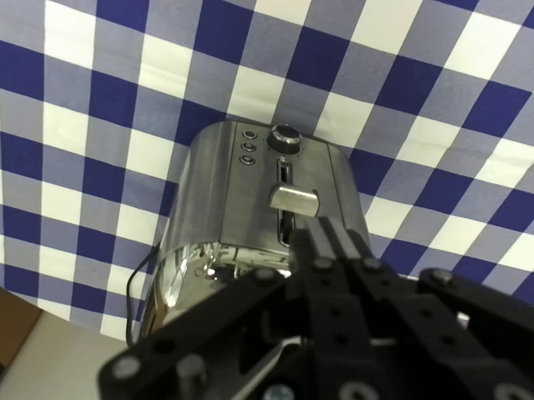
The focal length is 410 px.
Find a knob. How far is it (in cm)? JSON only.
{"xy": [284, 139], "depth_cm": 32.0}
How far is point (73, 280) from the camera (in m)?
0.484
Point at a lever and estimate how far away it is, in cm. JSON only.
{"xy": [294, 200], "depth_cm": 25.1}
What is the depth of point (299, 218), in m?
0.262
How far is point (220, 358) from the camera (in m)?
0.097
